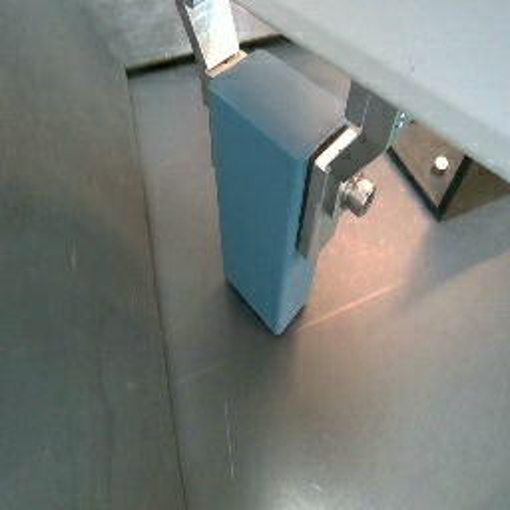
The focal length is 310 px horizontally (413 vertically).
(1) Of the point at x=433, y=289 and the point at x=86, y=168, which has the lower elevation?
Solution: The point at x=433, y=289 is lower.
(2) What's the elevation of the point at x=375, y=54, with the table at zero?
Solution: It's 14.1 cm up.
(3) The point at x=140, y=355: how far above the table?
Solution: It's 2.1 cm up.
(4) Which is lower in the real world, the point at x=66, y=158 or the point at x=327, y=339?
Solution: The point at x=327, y=339 is lower.
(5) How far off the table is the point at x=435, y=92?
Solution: Its height is 14.0 cm.
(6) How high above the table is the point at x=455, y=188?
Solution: It's 2.6 cm up.
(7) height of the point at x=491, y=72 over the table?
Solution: Its height is 14.5 cm.
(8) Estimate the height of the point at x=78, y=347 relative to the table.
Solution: Its height is 4.4 cm.
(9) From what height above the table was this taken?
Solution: It's 17.4 cm up.
